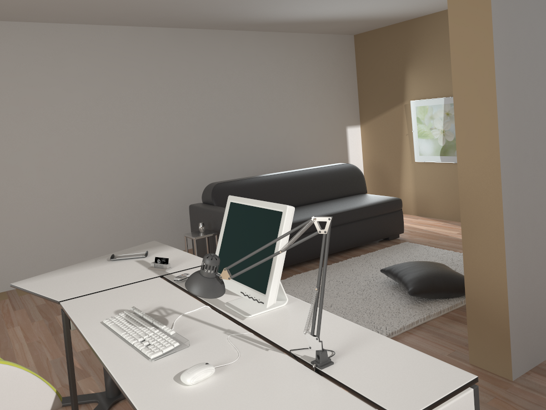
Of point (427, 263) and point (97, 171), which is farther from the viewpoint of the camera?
point (97, 171)

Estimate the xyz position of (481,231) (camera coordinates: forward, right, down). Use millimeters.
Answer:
(2642, 1110, 141)

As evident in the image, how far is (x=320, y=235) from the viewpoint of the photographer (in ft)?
16.2

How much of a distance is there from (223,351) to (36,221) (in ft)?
13.0

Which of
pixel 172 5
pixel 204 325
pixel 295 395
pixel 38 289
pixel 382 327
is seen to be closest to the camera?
pixel 295 395

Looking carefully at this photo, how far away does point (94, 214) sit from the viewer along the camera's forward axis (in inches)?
208

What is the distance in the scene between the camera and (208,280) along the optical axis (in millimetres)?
1659

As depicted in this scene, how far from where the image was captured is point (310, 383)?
1461 millimetres

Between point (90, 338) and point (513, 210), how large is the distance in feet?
6.88

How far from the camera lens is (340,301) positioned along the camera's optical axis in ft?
12.6

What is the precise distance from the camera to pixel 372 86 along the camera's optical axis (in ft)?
22.8

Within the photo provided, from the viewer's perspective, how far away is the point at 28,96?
4.79m

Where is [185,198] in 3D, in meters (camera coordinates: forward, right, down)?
(5.85, -1.04, -0.08)

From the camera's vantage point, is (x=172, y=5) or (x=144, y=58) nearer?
(x=172, y=5)

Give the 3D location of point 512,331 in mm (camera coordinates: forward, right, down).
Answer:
(2632, 1242, 649)

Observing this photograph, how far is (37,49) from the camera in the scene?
478cm

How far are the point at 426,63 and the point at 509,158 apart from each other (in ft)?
13.1

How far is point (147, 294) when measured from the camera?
233 cm

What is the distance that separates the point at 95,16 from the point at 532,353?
4.59m

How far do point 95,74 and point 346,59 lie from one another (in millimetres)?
3646

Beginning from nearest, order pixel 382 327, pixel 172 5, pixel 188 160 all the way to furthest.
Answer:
pixel 382 327, pixel 172 5, pixel 188 160

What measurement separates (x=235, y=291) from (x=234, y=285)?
27mm
